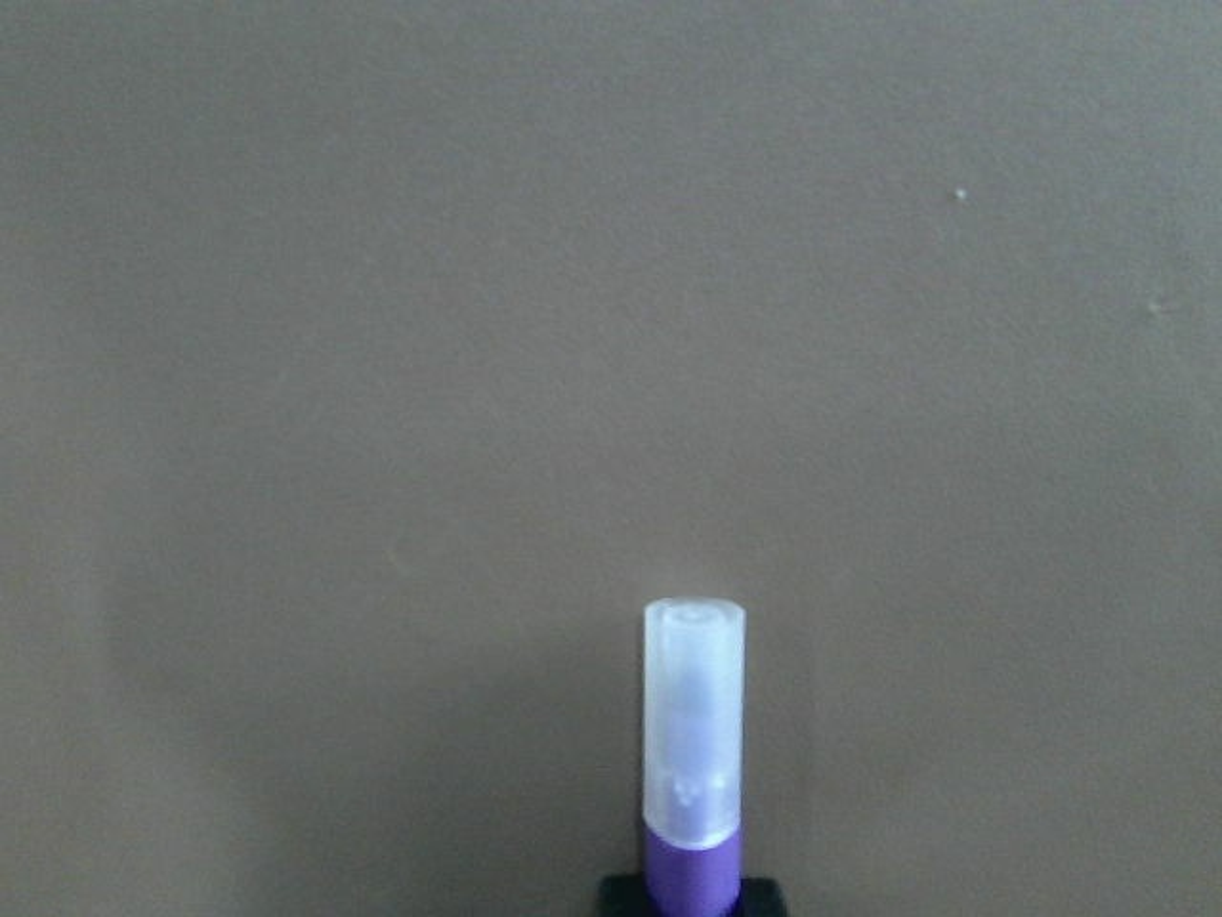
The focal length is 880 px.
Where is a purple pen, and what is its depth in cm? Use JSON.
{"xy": [694, 635], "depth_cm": 13.1}
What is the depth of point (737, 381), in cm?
13.9
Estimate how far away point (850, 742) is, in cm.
14.7
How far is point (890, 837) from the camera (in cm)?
15.0
